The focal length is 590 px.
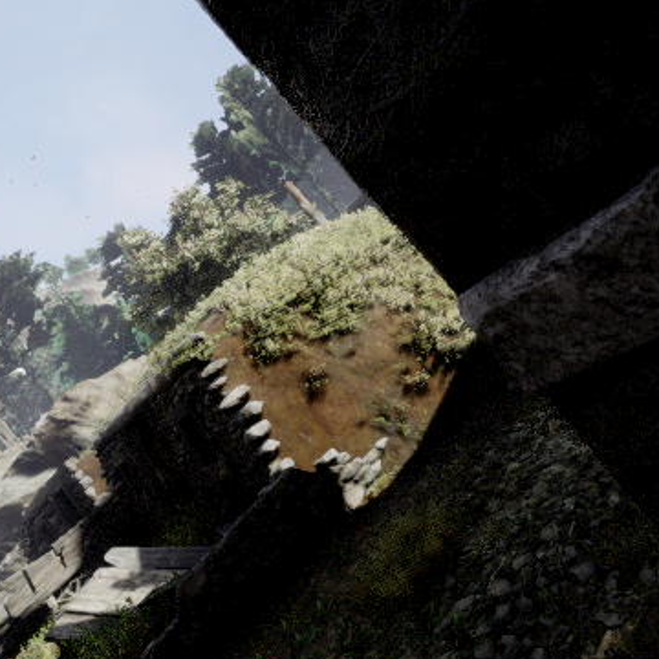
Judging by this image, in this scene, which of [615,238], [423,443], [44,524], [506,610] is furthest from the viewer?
[44,524]

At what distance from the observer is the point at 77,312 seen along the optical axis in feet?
151

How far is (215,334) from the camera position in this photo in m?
8.44

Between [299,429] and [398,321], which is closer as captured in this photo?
[299,429]

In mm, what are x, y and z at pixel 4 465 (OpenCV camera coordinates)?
(-13809, 5761, 25959)

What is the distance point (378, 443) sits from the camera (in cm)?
771

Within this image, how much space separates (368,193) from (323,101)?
29 centimetres

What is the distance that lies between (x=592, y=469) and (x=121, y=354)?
46.5m

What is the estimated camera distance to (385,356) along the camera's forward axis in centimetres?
838

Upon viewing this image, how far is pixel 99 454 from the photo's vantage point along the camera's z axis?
14799mm

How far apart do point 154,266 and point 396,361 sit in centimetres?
1448

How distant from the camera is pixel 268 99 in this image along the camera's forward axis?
37.9 meters

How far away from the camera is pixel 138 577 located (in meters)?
8.71

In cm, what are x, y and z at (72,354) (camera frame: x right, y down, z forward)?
(-1972, 180, 4623)

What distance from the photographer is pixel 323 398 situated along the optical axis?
8.06 m

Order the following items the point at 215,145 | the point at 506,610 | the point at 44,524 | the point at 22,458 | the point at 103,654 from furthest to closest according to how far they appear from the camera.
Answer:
the point at 215,145 → the point at 22,458 → the point at 44,524 → the point at 103,654 → the point at 506,610

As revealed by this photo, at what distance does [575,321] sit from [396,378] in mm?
6805

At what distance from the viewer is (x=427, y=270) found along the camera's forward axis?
936cm

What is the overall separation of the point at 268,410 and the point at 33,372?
36721 millimetres

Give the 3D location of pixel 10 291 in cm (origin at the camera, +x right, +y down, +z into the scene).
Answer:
(-2109, -257, 3977)

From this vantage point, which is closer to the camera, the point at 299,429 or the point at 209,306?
the point at 299,429

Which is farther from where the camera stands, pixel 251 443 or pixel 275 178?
pixel 275 178

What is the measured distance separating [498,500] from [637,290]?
426 centimetres
